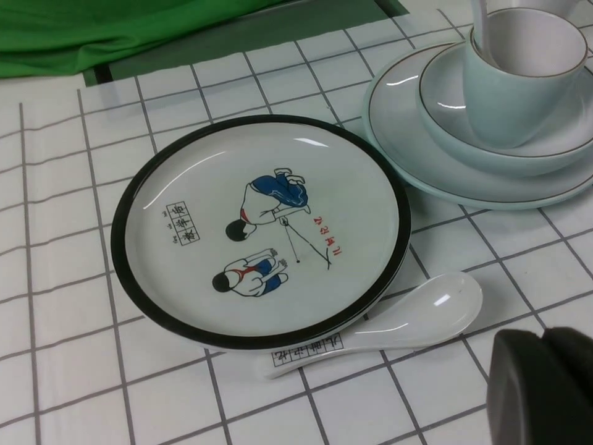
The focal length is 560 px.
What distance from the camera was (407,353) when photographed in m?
0.319

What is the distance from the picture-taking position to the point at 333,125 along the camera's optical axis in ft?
1.346

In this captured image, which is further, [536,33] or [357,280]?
[536,33]

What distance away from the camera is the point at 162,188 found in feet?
1.297

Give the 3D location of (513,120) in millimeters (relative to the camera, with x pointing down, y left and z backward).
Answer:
(-67, -144, -366)

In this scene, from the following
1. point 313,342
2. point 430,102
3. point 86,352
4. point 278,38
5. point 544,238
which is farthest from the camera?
point 278,38

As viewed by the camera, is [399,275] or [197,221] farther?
[197,221]

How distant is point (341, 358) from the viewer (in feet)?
1.051

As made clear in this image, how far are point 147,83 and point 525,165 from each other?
31.6 centimetres

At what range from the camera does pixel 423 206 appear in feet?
1.271

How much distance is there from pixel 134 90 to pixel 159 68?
34 mm

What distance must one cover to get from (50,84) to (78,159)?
0.337 feet

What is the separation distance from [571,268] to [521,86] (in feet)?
0.388

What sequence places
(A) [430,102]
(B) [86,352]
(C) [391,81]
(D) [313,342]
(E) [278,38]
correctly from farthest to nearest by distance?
(E) [278,38] > (C) [391,81] > (A) [430,102] > (B) [86,352] > (D) [313,342]

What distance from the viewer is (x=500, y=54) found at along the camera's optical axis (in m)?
0.381

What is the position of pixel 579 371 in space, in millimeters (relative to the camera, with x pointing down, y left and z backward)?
(26, -50, -96)

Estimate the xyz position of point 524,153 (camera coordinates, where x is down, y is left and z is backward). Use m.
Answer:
(-0.049, -0.162, -0.393)

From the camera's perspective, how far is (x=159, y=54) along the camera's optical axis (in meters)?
0.512

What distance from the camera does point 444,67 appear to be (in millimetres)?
412

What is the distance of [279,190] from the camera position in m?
0.396

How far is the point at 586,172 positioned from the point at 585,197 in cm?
1.9

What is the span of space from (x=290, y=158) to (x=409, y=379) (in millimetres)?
183

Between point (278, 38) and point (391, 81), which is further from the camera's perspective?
point (278, 38)
